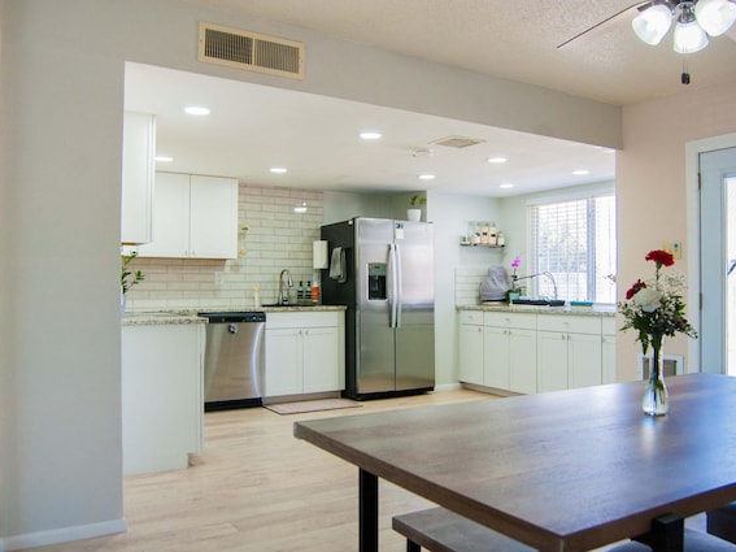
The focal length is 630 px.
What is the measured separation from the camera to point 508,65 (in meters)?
3.82

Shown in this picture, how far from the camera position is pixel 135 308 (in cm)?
582

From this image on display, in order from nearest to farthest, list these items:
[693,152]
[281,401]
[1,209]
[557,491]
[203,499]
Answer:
[557,491]
[1,209]
[203,499]
[693,152]
[281,401]

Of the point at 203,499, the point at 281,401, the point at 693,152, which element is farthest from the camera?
the point at 281,401

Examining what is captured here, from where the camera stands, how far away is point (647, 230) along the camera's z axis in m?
4.48

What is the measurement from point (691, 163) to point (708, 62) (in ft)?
2.46

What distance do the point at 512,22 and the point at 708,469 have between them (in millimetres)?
2466

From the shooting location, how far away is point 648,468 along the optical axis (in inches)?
53.3

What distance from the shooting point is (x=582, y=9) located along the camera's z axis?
299 cm

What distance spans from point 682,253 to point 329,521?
294 centimetres

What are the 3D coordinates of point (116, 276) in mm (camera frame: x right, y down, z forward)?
(-1128, 0, 2871)

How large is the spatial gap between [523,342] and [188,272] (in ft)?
10.8

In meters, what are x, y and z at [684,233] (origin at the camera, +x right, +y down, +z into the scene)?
(2.15, -0.29, 4.23)

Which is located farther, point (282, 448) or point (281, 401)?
point (281, 401)

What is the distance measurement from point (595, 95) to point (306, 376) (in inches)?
139

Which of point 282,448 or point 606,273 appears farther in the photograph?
point 606,273

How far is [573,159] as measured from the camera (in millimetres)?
5053

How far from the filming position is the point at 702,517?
2.96m

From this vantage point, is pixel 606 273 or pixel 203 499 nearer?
pixel 203 499

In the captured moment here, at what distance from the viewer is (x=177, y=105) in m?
3.63

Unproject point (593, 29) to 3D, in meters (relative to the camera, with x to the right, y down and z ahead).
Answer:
(0.86, -0.94, 2.39)

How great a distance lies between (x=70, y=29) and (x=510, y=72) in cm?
249

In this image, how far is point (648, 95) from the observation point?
14.4 ft
